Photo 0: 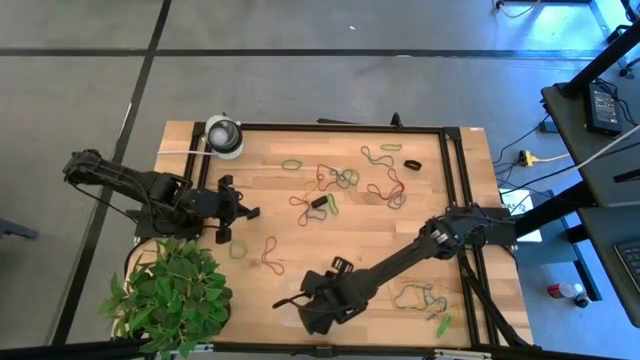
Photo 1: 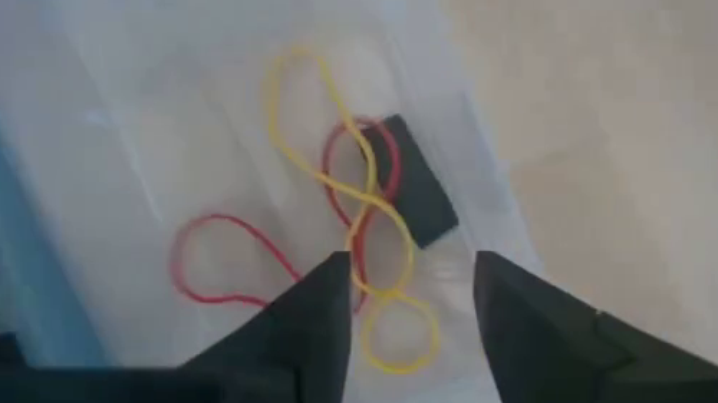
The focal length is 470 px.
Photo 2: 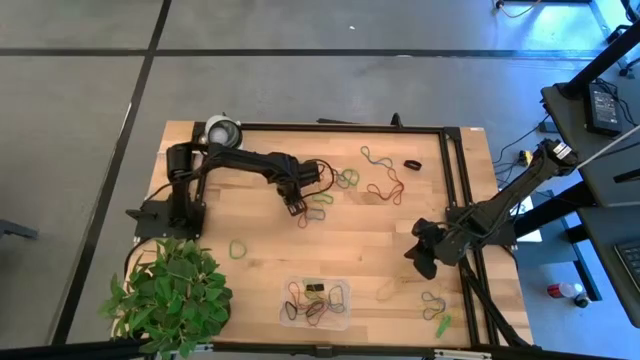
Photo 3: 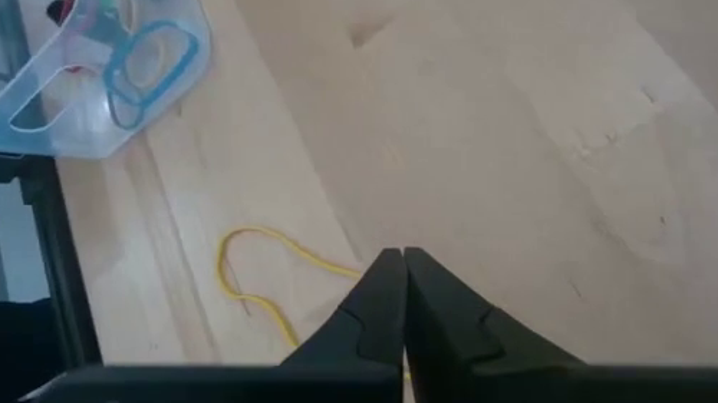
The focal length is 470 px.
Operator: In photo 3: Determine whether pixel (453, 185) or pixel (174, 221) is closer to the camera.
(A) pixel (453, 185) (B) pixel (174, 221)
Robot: A
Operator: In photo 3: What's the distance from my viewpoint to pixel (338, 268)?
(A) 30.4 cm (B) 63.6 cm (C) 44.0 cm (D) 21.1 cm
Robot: D
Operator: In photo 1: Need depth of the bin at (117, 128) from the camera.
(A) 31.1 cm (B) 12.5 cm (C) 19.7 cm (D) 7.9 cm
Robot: C
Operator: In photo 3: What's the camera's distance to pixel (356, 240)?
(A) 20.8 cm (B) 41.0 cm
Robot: A
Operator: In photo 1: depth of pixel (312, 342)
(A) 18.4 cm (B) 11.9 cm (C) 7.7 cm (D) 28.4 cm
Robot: C
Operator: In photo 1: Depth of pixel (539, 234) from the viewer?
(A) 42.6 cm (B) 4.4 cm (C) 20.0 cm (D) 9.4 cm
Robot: C
